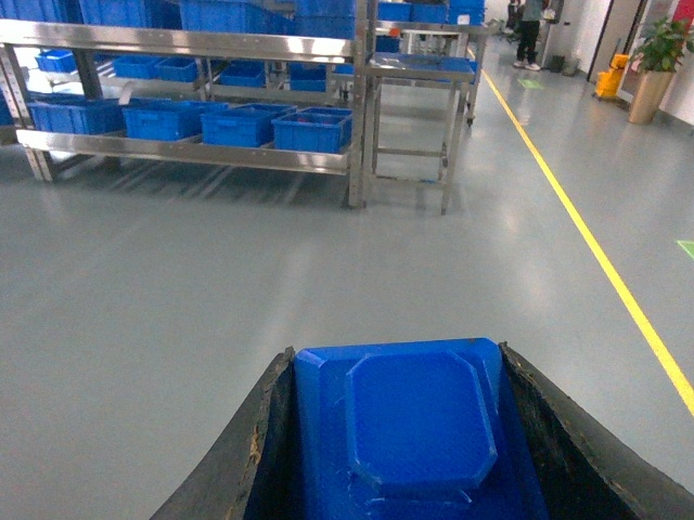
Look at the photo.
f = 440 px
[INFO] distance from camera to the point at (281, 119): 2.3 m
[INFO] Euclidean distance the point at (144, 27) to the point at (635, 333): 2.5 m
[INFO] nearer item, the point at (421, 455) vs the point at (635, 333): the point at (421, 455)
